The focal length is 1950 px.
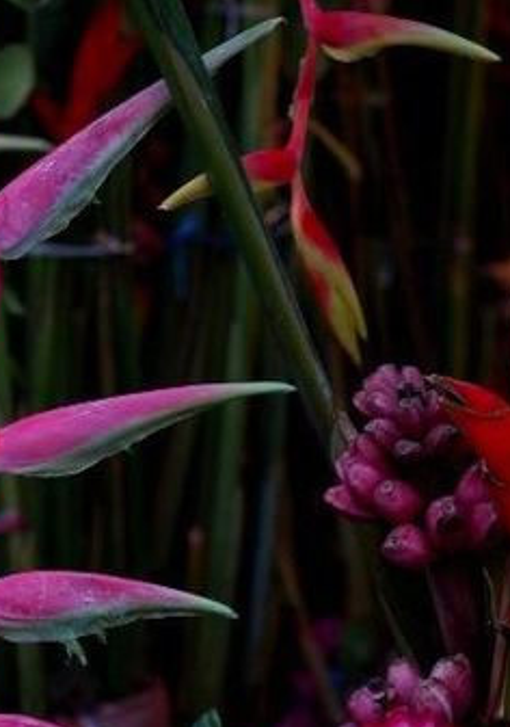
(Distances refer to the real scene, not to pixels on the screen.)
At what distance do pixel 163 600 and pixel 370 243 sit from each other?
30.7 inches

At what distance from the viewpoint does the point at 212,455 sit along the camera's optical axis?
111 cm

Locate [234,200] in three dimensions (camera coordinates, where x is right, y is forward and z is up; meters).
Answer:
(-0.01, 0.50, 0.04)

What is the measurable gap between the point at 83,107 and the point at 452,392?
22.6 inches

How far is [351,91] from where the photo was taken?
1194mm

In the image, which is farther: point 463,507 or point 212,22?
point 212,22

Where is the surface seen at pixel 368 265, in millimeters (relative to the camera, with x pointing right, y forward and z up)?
(70, 1211, 61)

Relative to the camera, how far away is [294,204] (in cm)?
57

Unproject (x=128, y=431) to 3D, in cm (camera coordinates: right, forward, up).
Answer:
(-3, 48, -2)

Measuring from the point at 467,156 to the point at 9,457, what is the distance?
0.71 m

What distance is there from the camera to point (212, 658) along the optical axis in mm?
1074

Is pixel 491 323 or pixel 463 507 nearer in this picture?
pixel 463 507

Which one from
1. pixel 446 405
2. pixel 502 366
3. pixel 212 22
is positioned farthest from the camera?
pixel 502 366

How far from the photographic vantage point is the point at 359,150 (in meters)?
1.24

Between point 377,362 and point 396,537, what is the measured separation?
72 centimetres

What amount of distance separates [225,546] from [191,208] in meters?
0.19

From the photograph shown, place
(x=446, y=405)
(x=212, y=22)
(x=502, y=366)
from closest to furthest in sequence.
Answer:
1. (x=446, y=405)
2. (x=212, y=22)
3. (x=502, y=366)

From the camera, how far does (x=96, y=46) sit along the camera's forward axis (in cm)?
102

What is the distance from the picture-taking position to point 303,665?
1.22 meters

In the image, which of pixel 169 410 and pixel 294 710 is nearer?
pixel 169 410

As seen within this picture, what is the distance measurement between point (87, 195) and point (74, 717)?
578mm

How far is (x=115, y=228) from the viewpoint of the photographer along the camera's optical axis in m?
1.05

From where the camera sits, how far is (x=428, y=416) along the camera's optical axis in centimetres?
52
